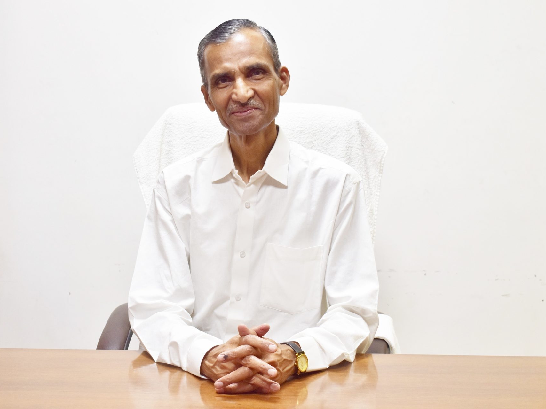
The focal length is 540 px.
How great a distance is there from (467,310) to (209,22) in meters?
1.45

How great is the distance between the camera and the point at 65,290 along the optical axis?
2.08 metres

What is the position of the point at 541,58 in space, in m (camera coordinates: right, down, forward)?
(0.97, -0.53, 1.96)

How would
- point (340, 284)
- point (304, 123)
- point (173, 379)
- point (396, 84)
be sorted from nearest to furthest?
point (173, 379) < point (340, 284) < point (304, 123) < point (396, 84)

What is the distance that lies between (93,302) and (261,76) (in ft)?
4.15

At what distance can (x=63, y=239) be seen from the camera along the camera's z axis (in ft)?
6.73

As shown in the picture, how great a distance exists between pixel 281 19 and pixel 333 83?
11.8 inches

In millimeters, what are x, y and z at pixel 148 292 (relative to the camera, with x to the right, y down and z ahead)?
(-278, 196, 1201)

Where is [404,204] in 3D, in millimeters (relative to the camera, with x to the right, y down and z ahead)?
(492, 2, 2031)

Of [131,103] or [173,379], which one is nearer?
[173,379]

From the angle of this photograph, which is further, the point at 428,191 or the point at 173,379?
the point at 428,191

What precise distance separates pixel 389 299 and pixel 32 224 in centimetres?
139

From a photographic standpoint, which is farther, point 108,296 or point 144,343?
point 108,296

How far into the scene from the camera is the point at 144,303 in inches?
45.9

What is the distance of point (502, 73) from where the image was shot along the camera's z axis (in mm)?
1969

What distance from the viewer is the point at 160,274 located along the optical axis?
4.07ft

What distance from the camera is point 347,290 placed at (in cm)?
119

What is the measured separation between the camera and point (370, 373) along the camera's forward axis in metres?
0.93

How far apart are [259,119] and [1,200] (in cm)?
129

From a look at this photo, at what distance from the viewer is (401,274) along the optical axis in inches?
81.4

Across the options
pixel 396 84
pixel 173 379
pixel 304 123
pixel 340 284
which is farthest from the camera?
pixel 396 84

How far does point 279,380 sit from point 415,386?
0.72ft

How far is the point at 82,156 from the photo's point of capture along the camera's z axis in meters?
2.01
